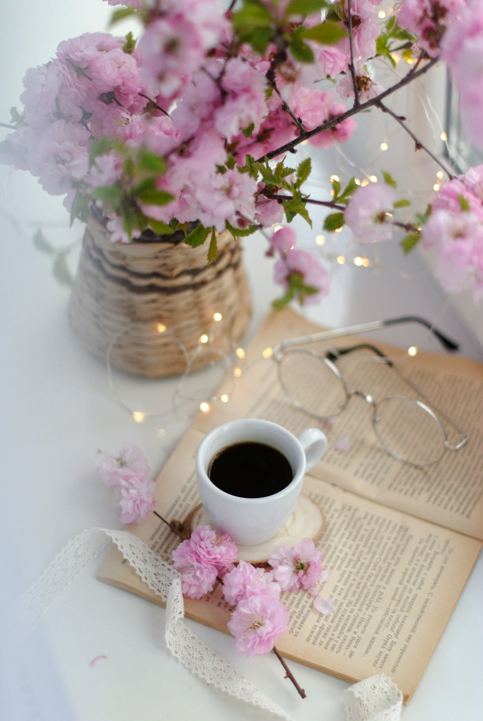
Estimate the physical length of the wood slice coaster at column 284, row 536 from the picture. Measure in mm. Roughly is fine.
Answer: approx. 77 mm
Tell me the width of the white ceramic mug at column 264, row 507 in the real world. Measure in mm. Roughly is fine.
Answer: approx. 64 mm
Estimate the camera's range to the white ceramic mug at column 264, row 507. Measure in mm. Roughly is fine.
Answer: approx. 479 mm
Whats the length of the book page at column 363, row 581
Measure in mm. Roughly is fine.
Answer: approx. 185 mm
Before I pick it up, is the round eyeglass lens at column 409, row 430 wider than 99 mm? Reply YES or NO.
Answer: NO
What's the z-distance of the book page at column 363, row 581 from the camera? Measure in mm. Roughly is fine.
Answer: approx. 516 mm
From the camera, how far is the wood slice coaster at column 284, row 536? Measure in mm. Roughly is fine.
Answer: approx. 525 mm
